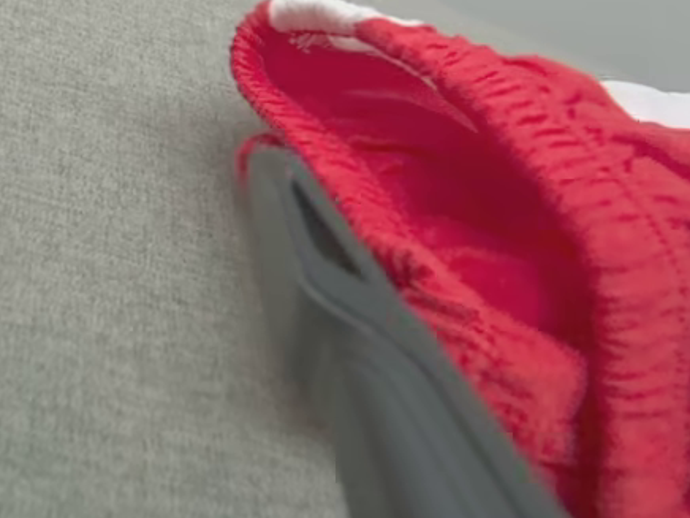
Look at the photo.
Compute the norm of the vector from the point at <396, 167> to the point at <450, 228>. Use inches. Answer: 0.6in
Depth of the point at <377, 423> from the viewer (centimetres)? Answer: 7.7cm
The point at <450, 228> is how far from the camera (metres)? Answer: 0.163m
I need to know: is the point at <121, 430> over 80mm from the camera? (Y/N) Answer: Y
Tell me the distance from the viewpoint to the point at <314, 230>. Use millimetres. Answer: 94mm
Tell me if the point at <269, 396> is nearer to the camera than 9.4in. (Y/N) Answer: Y
